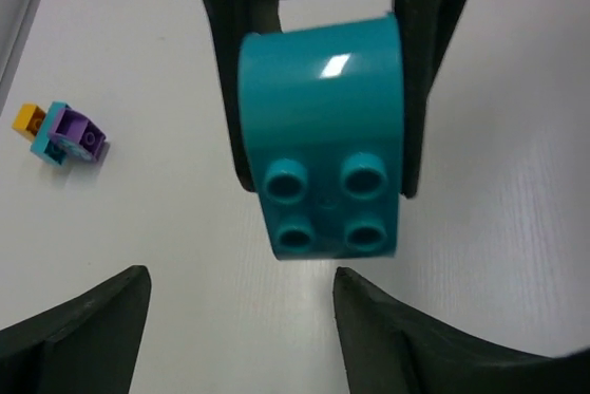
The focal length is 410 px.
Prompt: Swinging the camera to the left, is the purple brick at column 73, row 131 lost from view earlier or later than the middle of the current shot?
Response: later

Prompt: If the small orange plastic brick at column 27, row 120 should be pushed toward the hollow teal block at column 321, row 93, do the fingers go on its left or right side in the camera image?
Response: left

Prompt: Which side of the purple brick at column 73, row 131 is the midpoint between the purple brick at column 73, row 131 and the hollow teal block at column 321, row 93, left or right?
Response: right

